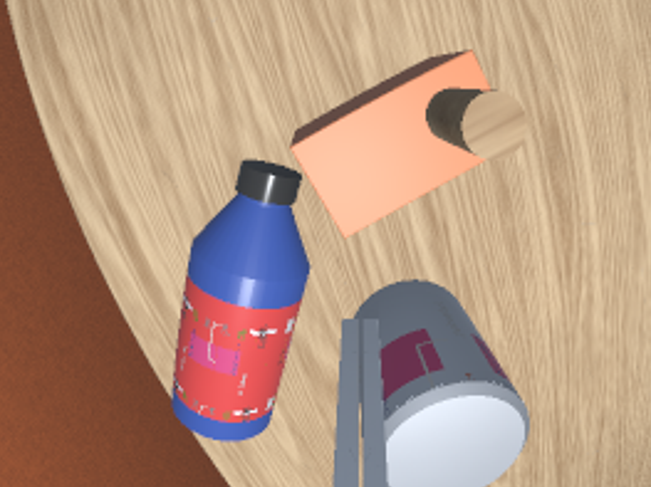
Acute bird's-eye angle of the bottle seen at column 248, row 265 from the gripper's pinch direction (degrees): 73
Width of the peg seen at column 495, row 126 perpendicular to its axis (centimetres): 2.2
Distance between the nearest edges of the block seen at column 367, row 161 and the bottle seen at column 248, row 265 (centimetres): 0.6
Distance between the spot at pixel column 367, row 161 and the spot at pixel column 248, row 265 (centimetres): 7.0
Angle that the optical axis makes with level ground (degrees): 70
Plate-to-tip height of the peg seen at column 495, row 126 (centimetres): 4.5
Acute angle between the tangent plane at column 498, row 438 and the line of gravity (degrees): 90
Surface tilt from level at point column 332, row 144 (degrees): 1
